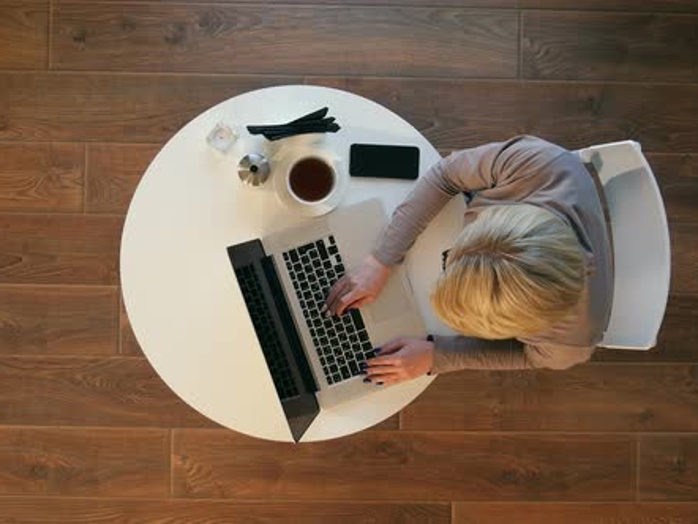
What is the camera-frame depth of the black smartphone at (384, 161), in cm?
149.8
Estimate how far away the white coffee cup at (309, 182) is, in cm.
147.3
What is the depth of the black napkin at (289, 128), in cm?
145.0
